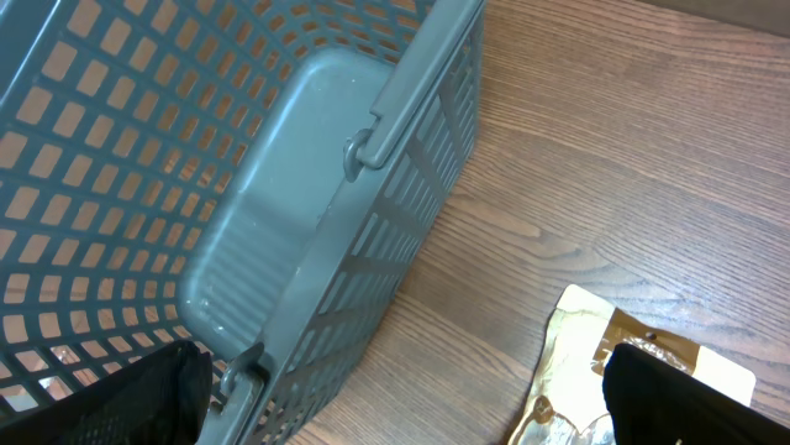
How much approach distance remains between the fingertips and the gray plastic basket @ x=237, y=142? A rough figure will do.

37 cm

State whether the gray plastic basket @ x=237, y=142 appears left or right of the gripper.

left

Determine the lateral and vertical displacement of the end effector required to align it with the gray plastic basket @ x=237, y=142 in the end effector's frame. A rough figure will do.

left: 18 cm / down: 4 cm

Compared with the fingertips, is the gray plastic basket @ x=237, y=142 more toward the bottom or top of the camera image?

top

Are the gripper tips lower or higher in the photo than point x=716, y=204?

lower

